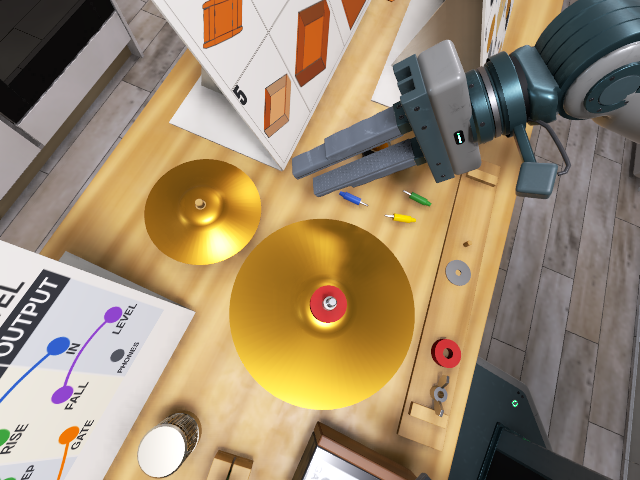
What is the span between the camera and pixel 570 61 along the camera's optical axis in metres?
0.23

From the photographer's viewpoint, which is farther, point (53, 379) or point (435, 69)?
point (53, 379)

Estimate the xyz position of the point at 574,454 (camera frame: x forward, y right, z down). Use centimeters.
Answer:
(117.9, 96.0, 80.9)

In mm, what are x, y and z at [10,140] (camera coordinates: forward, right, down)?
(1080, -1069, -344)

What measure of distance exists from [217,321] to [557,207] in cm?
165.8

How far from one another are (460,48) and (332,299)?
45.3 cm

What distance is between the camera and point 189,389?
0.39m

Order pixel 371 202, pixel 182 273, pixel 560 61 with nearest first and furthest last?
pixel 560 61 < pixel 182 273 < pixel 371 202

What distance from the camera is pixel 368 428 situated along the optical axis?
39.4 centimetres

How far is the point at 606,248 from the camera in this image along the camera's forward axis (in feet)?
4.71

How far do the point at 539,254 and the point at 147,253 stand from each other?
1552mm

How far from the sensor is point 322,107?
1.703 feet

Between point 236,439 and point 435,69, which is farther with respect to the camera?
point 236,439

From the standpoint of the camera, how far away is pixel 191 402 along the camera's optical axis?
1.257ft

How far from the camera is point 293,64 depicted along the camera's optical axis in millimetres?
444

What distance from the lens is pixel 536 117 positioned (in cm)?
25.1

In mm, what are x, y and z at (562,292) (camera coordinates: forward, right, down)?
(1354, 1050, 227)

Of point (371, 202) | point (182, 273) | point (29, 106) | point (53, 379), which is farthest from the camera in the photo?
point (29, 106)

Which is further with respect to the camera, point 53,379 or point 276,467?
point 276,467

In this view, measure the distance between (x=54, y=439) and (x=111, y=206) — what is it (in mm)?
279

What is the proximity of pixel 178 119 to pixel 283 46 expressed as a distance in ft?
0.64

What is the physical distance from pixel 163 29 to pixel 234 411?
1811mm

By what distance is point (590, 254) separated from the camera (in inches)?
55.83
